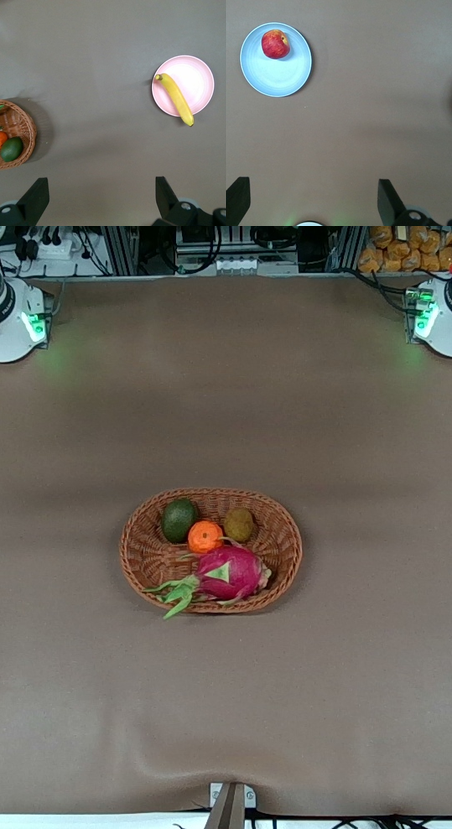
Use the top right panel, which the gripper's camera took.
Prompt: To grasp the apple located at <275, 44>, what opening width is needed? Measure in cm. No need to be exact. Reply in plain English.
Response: About 7 centimetres, judging by the image.

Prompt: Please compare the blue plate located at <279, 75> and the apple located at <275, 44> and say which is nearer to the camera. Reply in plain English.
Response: It's the apple.

